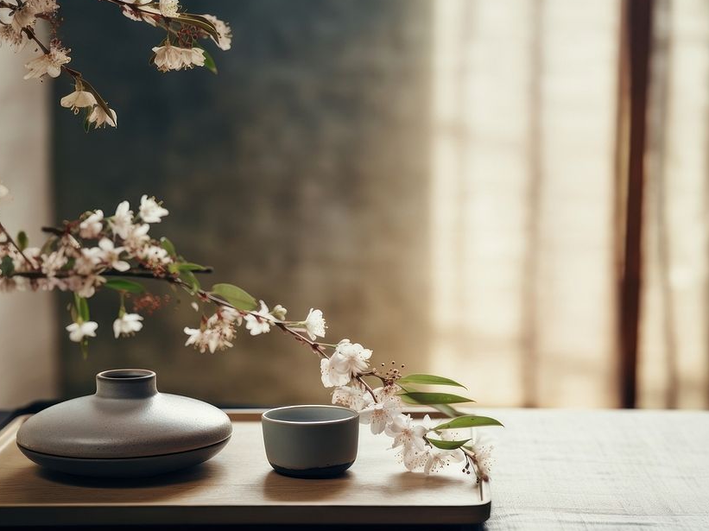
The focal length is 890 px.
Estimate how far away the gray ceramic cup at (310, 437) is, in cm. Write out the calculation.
Edge pixels: (263, 441), (358, 441)
Real size ~ 11.0 cm
Apparent size = 358 - 263 = 95 px
Distance from the camera = focal length * real size / apparent size = 890 * 11.0 / 95 = 103.1 cm
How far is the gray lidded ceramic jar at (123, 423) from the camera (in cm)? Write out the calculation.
Edge pixels: (16, 434), (232, 434)
Real size ~ 24.4 cm
Apparent size = 232 - 16 = 216 px
Distance from the camera = focal length * real size / apparent size = 890 * 24.4 / 216 = 100.5 cm
